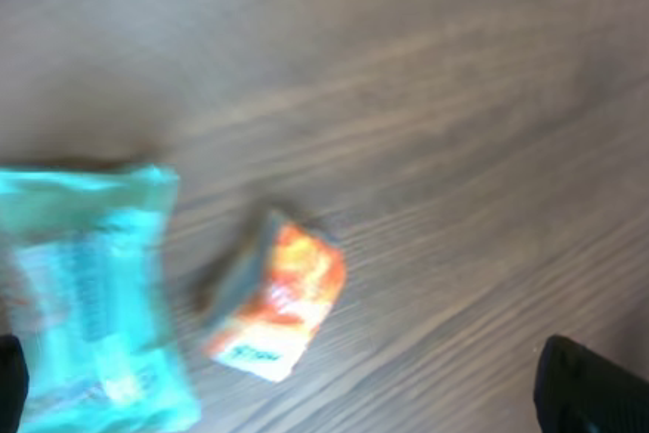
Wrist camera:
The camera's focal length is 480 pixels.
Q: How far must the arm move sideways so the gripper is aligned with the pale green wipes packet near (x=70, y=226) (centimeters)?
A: left: 8.6 centimeters
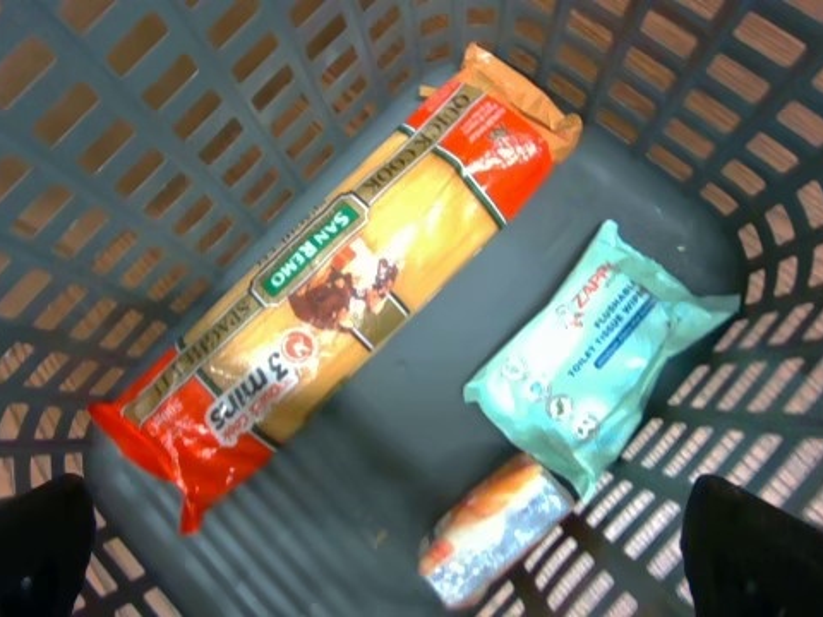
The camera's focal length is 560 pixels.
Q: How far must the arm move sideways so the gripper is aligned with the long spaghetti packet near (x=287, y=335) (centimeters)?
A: left: 5.0 centimeters
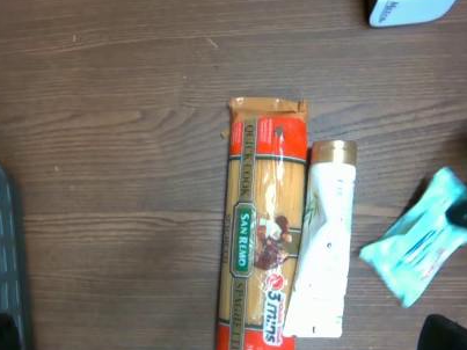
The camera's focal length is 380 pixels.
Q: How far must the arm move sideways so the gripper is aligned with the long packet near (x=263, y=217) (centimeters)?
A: right: 5.5 centimeters
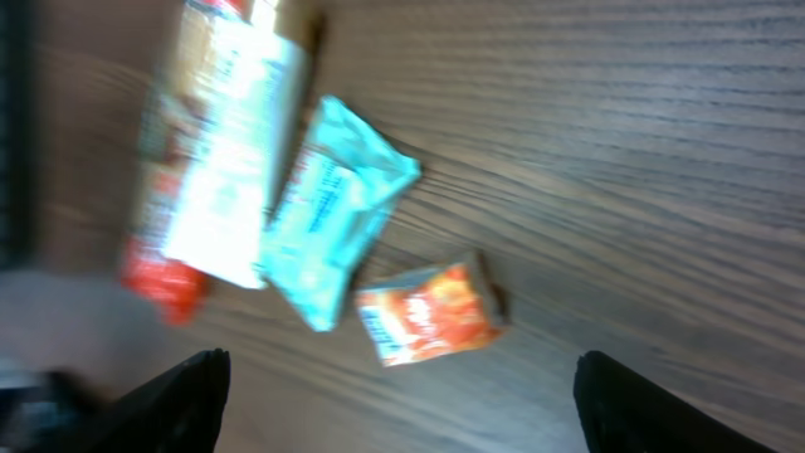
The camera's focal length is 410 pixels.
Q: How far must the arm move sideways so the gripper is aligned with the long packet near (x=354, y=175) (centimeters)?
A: left: 2.8 centimeters
